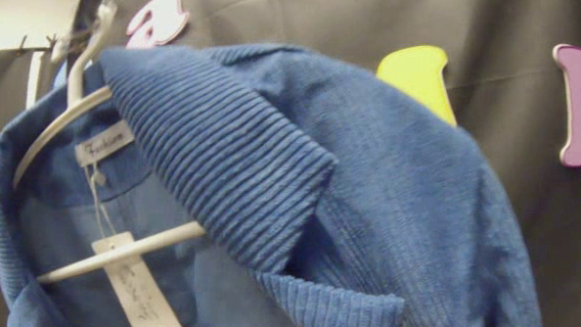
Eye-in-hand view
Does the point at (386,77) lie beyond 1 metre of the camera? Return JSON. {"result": false}
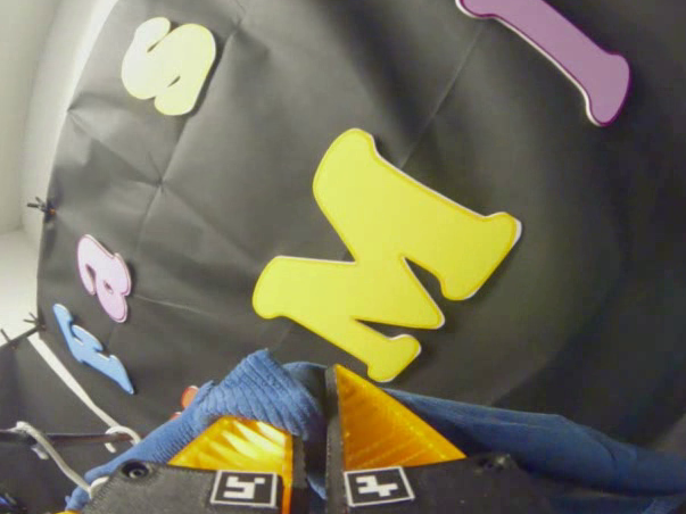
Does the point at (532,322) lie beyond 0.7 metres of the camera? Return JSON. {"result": false}
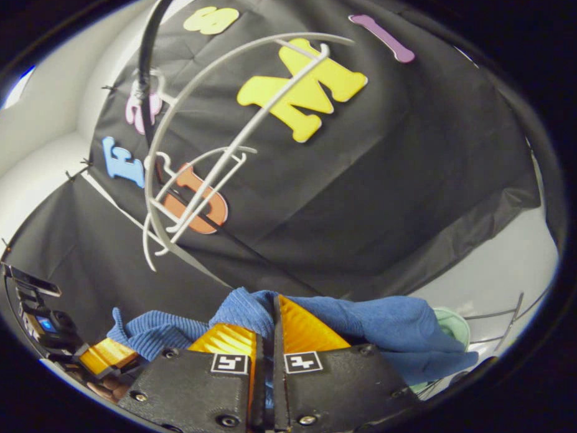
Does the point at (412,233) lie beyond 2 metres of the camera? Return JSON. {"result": false}
